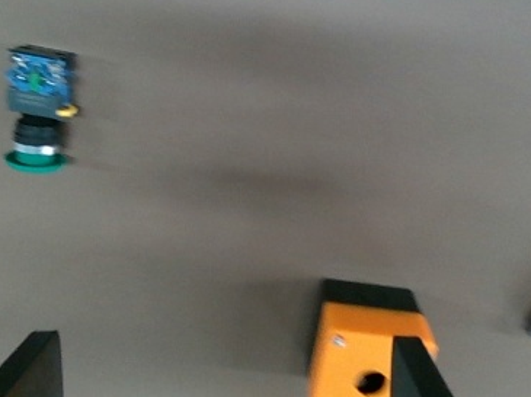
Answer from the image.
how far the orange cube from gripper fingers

0.255 metres

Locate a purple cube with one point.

I don't see any purple cube in this image.

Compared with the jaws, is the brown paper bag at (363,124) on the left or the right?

I can't find the brown paper bag in this picture.

